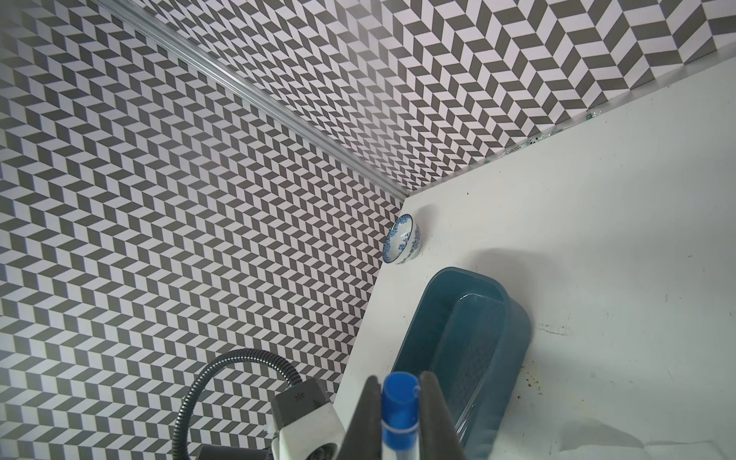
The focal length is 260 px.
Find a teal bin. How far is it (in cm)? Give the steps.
Location: (466, 340)
Opposite edges: (403, 341), (515, 382)
Size in the image = √((515 - 403)² + (382 - 341)²) = 119 px
Physical size ≈ 15.7 cm
Distance = focal length · physical size / size in the image = 260 · 15.7 / 119 = 34.3 cm
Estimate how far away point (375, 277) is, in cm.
78.4
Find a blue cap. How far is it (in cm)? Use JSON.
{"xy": [400, 396], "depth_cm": 7.9}
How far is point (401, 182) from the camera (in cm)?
76.6
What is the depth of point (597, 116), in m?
0.362
